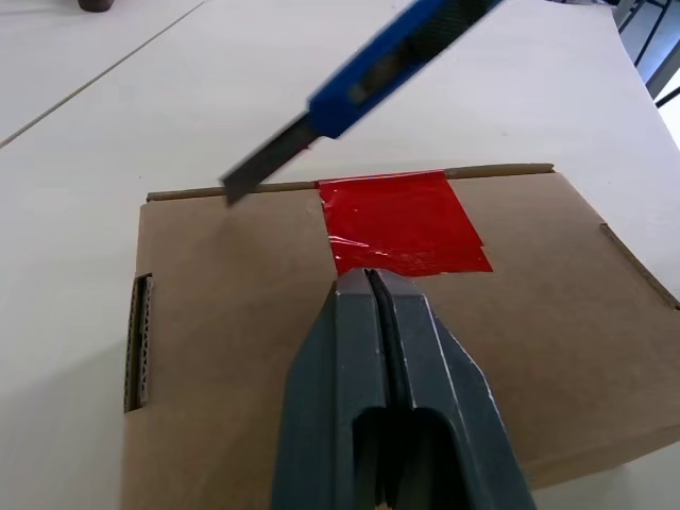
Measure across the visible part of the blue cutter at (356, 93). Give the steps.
True size ~ 1.3 cm
Opposite edges: (338, 71), (370, 109)
Apparent size = sqrt((370 - 338)**2 + (109 - 71)**2) = 50 px
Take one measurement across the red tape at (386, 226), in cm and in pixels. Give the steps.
True size ~ 4.6 cm
Opposite edges: (327, 231), (470, 221)
Apparent size = sqrt((470 - 327)**2 + (231 - 221)**2) = 143 px
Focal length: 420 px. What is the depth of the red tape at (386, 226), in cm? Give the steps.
Depth = focal length * true size / apparent size = 420 * 4.6 / 143 = 13.5 cm
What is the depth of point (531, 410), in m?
0.09
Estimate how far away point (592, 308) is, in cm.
11.4
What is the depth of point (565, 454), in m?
0.09
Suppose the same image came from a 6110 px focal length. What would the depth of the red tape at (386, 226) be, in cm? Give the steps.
Depth = focal length * true size / apparent size = 6110 * 4.6 / 143 = 196.5 cm
